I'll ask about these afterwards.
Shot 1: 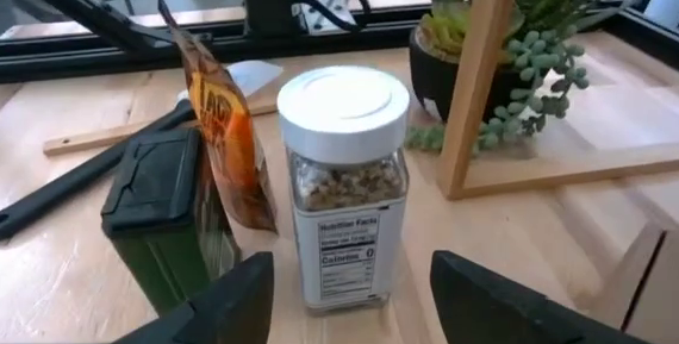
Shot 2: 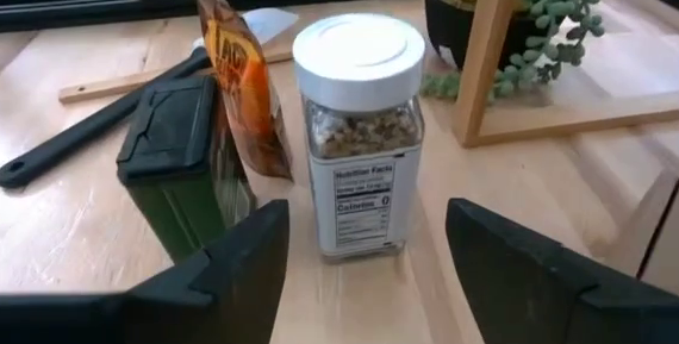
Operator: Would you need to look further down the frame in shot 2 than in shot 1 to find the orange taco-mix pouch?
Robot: no
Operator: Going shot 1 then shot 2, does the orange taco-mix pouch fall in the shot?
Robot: no
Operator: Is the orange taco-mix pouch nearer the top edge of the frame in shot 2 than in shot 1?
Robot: yes
